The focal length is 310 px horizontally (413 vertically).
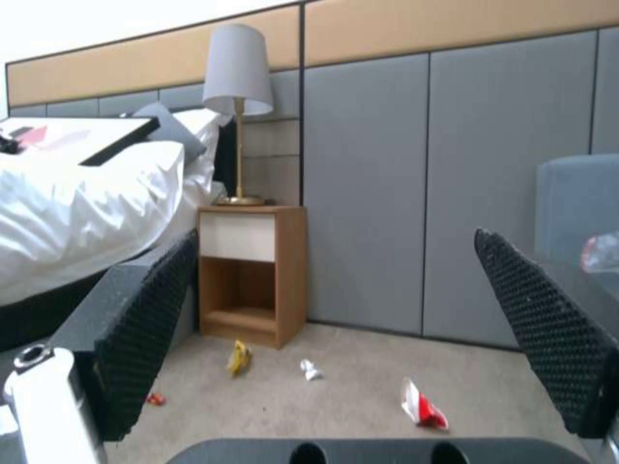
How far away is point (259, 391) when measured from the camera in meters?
1.040

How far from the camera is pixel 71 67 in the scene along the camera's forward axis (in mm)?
1993

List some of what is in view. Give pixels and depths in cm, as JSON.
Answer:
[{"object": "nightstand", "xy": [251, 274], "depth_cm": 163.2}, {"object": "white scrap", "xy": [310, 368], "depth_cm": 112.9}, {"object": "yellow wrapper", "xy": [239, 357], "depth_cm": 114.7}]

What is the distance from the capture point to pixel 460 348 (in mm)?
1304

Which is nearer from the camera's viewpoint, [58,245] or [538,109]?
[58,245]

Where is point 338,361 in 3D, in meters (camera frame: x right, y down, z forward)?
(0.105, 0.376, 1.219)

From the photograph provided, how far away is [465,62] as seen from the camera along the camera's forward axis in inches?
49.70

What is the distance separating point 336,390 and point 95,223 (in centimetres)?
83.3

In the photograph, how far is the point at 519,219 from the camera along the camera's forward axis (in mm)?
1238

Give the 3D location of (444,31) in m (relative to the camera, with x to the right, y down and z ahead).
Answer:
(0.548, -0.620, 1.280)

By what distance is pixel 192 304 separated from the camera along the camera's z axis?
1.421 metres

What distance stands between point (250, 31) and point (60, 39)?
1548 mm

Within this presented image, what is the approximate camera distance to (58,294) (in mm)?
870

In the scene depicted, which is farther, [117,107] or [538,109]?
[117,107]

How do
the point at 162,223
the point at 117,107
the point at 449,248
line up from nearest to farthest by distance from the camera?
the point at 162,223, the point at 449,248, the point at 117,107

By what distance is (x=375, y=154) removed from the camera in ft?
4.634

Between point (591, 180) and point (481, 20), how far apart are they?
1.952 ft

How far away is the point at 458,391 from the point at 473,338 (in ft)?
1.223
